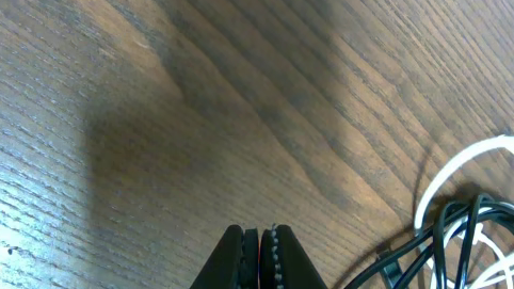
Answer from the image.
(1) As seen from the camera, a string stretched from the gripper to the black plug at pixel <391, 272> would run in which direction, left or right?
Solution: right
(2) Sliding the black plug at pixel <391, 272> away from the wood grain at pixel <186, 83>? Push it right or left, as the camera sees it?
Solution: right
